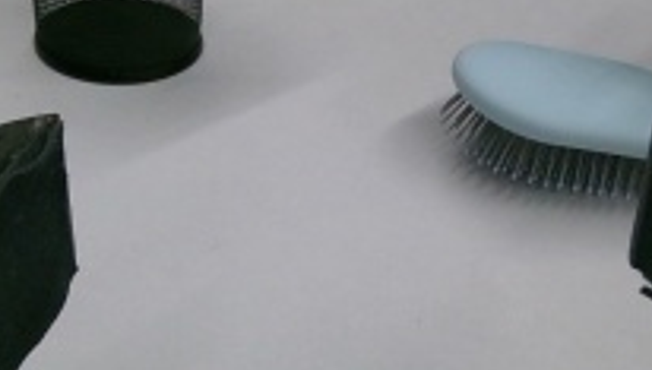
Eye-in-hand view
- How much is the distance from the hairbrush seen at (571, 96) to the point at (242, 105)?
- The distance is about 14.7cm.
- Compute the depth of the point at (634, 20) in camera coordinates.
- About 47.6cm from the camera.
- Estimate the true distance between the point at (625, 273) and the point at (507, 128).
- Roughly 7.5cm in a straight line.
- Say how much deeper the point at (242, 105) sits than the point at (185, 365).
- I'd say 11.4cm.
